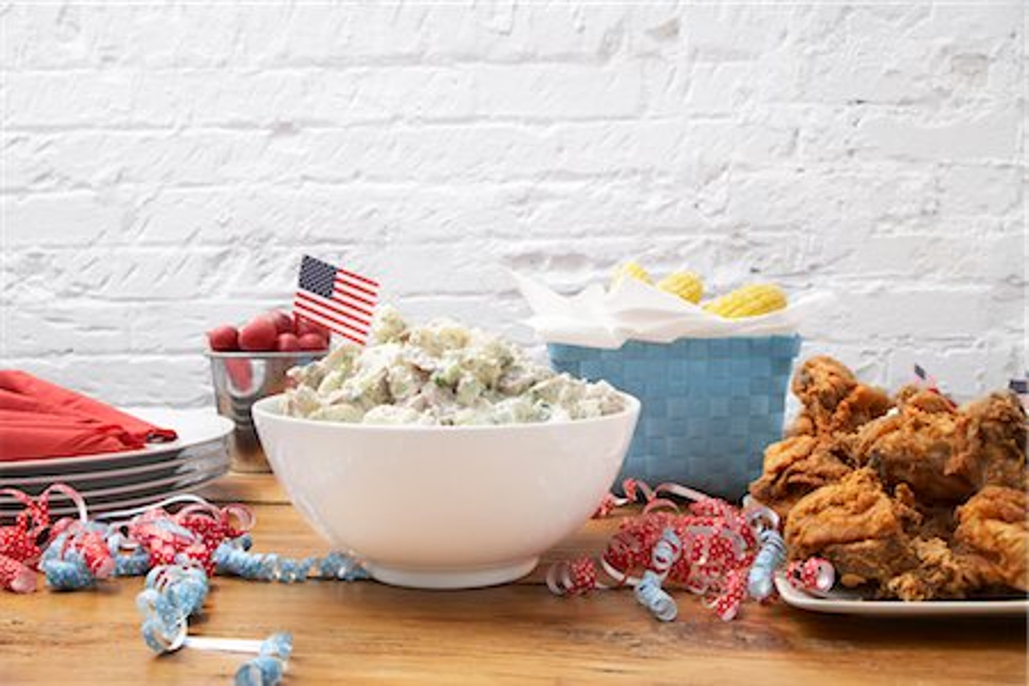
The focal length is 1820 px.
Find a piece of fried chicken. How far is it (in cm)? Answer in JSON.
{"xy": [876, 540], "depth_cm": 115.4}
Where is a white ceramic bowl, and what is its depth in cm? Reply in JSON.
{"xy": [447, 488], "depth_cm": 117.8}
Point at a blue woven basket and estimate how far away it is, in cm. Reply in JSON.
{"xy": [696, 405], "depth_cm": 152.2}
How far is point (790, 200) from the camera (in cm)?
224.1
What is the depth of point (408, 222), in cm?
227.4
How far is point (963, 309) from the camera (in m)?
2.211
